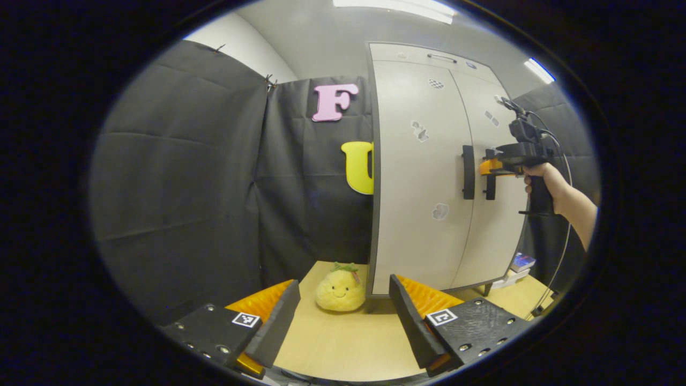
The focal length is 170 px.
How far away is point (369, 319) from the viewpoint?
453 millimetres

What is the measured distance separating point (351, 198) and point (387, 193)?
52.1 cm

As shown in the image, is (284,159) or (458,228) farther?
(284,159)

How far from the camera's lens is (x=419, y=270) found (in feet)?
1.35

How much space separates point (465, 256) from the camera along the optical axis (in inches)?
14.98

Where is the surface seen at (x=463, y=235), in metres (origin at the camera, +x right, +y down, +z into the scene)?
(0.340, 0.125, 0.376)

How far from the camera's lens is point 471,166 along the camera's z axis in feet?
1.06

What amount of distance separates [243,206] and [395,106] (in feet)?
2.82

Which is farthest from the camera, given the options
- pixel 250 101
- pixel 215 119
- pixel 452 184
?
pixel 250 101

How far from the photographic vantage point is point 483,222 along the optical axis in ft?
1.19

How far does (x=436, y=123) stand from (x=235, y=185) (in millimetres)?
893

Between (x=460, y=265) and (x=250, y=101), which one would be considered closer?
(x=460, y=265)

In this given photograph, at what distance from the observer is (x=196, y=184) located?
548 millimetres

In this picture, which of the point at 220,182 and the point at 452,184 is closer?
the point at 452,184

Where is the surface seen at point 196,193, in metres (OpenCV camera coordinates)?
(-0.630, -0.009, 0.549)

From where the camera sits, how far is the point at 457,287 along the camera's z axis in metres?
0.39

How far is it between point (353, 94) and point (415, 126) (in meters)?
0.76

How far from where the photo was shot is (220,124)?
63.6 cm

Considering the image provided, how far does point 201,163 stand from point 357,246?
956 millimetres

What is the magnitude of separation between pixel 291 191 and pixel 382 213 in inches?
25.55

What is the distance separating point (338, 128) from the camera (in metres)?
0.92

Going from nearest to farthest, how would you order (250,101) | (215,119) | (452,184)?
(452,184) < (215,119) < (250,101)

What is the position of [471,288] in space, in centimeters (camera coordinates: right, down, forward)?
(44.0, 35.6, 37.0)
